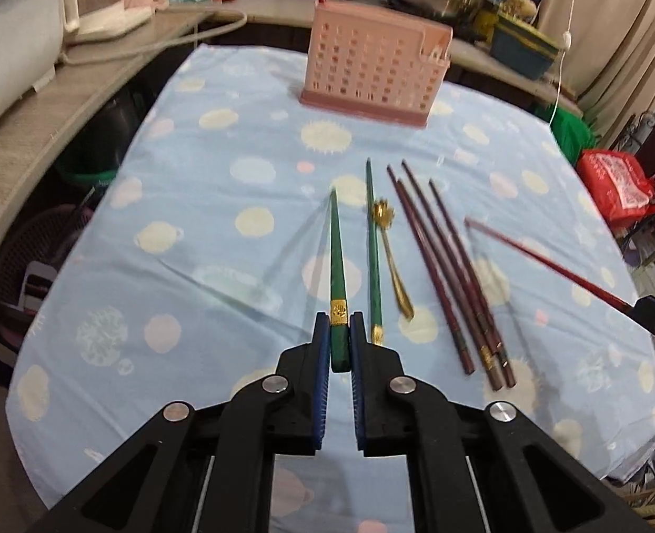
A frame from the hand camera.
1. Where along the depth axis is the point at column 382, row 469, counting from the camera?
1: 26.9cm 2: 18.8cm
2
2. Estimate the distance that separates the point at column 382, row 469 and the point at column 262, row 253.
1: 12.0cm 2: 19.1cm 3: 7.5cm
2
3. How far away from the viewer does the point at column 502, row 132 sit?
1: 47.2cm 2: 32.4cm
1
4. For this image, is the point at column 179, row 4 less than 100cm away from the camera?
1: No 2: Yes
2
